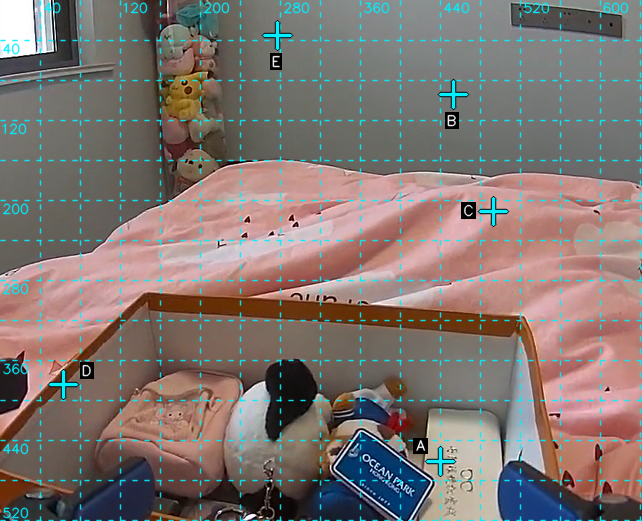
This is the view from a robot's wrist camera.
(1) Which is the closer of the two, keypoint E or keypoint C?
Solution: That's keypoint C.
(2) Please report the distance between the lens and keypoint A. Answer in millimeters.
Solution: About 341 mm from the camera.
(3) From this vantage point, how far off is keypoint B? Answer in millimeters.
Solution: 1930 mm from the camera.
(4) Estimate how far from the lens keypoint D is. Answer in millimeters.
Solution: About 315 mm.
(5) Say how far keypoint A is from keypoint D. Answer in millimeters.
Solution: roughly 257 mm
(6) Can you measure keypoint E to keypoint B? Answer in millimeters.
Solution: Estimated: 741 mm.
